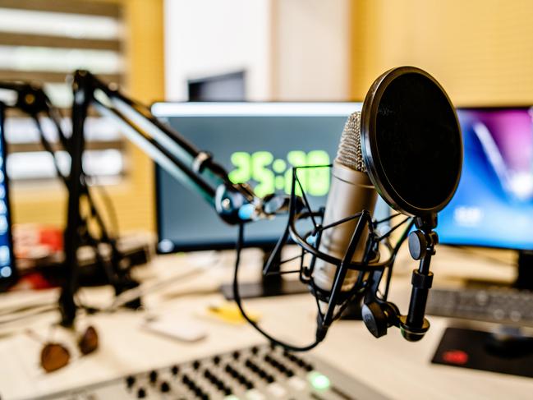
**0.9 metres wide hole, the computer monitor at (250, 162) pass or not
(Y/N)**
Y

**What would you say the width of the condenser microphone is? Give it in metres. Tell me briefly.**
I'd estimate 0.05 metres.

**Could you estimate how far the computer monitor at (250, 162) is from the camera? Give it in metres. Tell me briefly.**
About 1.76 metres.

